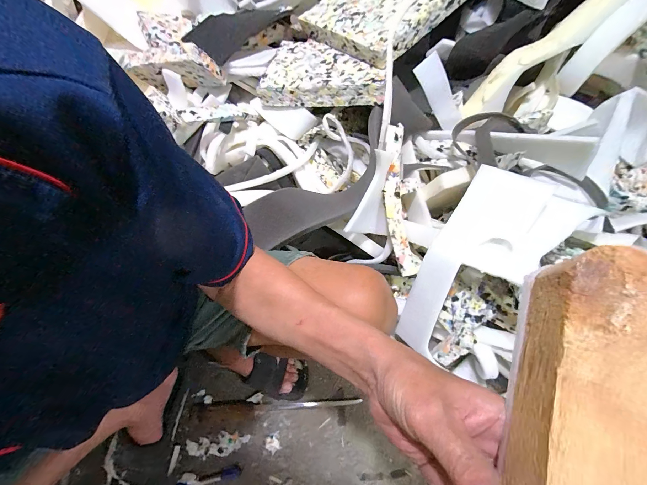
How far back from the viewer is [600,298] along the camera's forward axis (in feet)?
0.429

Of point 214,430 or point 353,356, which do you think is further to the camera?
point 214,430

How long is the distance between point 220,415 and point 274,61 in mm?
831

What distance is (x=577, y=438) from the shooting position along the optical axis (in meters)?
0.118

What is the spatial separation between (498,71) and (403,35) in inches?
8.48

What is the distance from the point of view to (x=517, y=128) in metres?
0.558

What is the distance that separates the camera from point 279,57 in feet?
2.239

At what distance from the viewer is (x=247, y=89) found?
0.724 m

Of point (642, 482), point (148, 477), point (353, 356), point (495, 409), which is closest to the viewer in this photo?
point (642, 482)

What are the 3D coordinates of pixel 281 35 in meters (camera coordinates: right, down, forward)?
(-0.118, -0.578, 0.769)

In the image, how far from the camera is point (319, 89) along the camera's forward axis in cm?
59.7

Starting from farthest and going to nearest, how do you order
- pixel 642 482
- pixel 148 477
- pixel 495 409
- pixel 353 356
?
pixel 148 477, pixel 353 356, pixel 495 409, pixel 642 482

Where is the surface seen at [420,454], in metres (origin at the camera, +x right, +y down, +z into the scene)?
(0.069, 0.151, 0.195)

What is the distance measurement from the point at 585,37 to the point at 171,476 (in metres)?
1.218

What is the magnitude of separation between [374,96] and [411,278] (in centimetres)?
42.0

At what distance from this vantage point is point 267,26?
755 mm

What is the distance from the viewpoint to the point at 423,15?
1.835 feet

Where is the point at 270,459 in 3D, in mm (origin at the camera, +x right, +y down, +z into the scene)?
(-111, 452, 573)

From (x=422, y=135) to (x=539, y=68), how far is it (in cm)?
28.4

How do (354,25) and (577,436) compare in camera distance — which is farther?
(354,25)

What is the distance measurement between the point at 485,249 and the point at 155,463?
0.765 metres

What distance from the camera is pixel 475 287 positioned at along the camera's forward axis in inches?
22.10

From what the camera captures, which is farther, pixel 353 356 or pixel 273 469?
pixel 273 469
